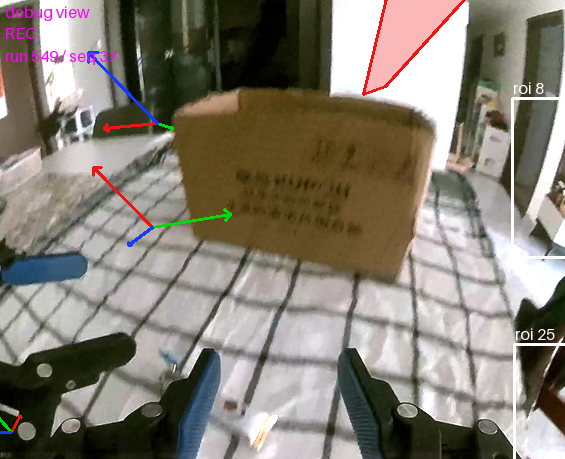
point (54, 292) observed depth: 25.5 centimetres
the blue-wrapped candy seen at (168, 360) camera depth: 18.9 centimetres
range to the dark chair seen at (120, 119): 89.3 centimetres
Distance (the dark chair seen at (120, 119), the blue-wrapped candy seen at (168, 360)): 101.0 centimetres
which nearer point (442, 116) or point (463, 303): point (463, 303)
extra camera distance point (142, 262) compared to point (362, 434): 22.5 centimetres
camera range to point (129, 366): 18.8 centimetres
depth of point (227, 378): 18.5 centimetres
